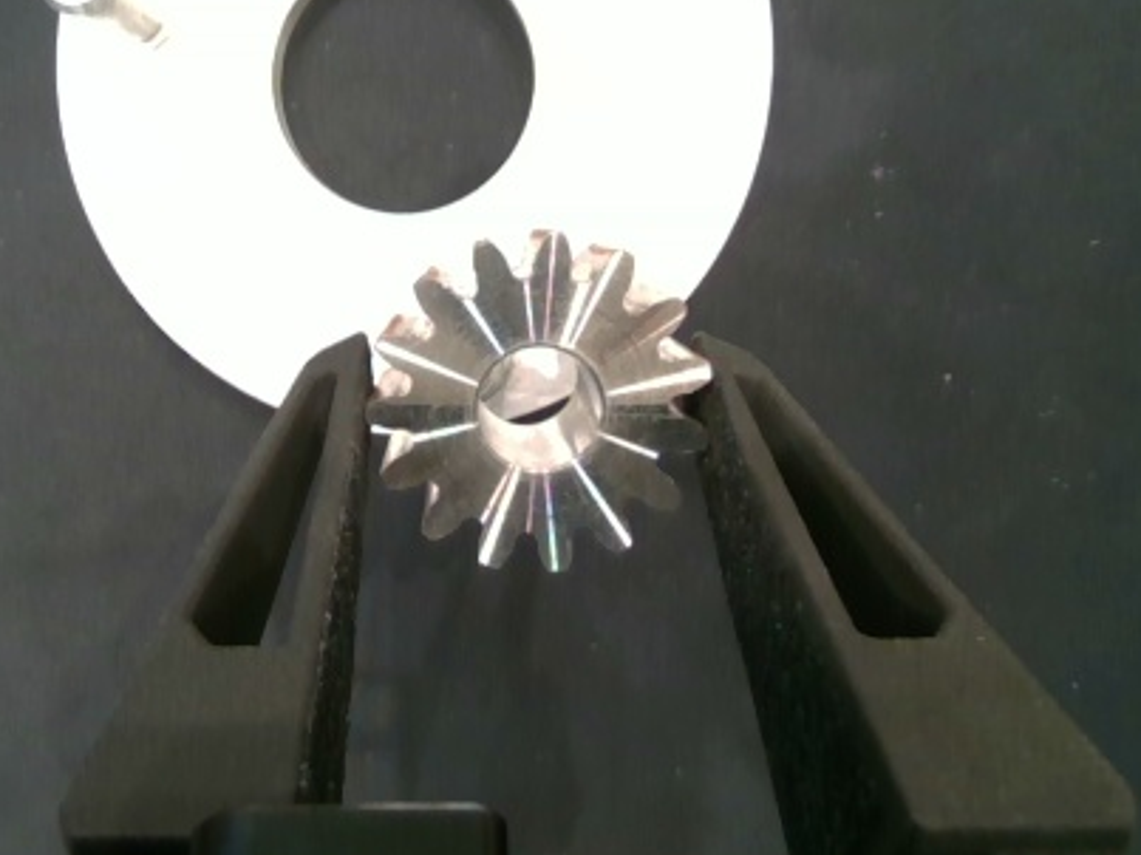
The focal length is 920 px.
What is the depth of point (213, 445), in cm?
20.1
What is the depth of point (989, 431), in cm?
18.4
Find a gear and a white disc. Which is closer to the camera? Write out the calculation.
Gear: pixel (539, 375), depth ≈ 11.4 cm
White disc: pixel (270, 267), depth ≈ 18.9 cm
Comparison: 11.4 < 18.9
Answer: gear
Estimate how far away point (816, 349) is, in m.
0.185
